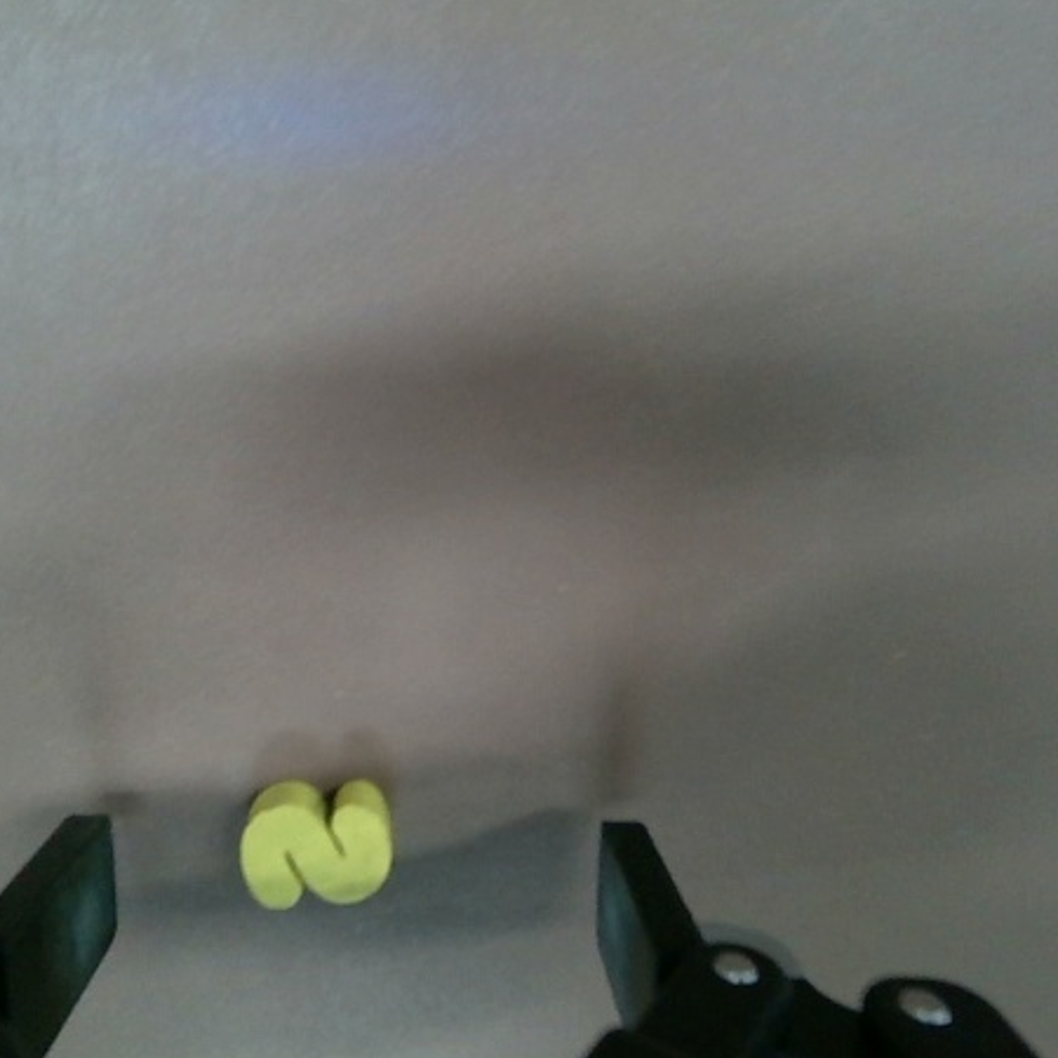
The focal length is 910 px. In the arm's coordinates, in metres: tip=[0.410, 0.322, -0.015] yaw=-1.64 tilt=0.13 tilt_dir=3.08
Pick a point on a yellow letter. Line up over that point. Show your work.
Yellow letter: at (290, 849)
Going straight down, the gripper lands at: (364, 849)
Gap right in the picture ≈ -0.012 m
Gap up in the picture ≈ 0.009 m
Picture right, in the arm's axes = (cos(yaw), sin(yaw)) = (cos(-1.64), sin(-1.64)) = (-0.069, -0.998)
Picture up, in the arm's axes = (-sin(yaw), cos(yaw)) = (0.998, -0.069)
Move = gap right × picture right + gap up × picture up = -0.012 × (-0.069, -0.998) + 0.009 × (0.998, -0.069) = (0.010, 0.011) m
New position = tip + move = (0.410, 0.322) + (0.010, 0.011) = (0.420, 0.333) m
Length of the move = √(0.010² + 0.011²) = 0.015 m
Lined up before moving (within 0.02 m)? 0.015 < 0.02, so yes
